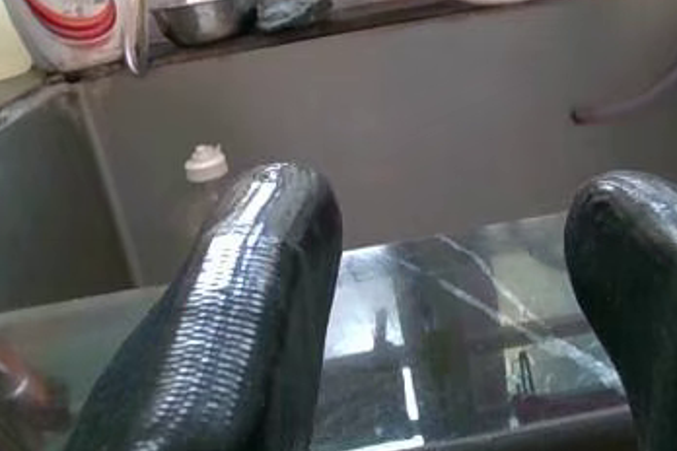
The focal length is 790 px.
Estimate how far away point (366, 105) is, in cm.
60.0
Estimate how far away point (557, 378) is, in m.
0.14
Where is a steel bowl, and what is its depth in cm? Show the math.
Pixel: (207, 16)
Edges: (162, 31), (255, 2)
Size in pixels = √((255 − 162)² + (31 − 2)²) = 97 px
True size ≈ 7.2 cm
Distance = focal length × true size / size in pixels = 790 × 7.2 / 97 = 58.6 cm
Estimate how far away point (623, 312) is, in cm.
8.8
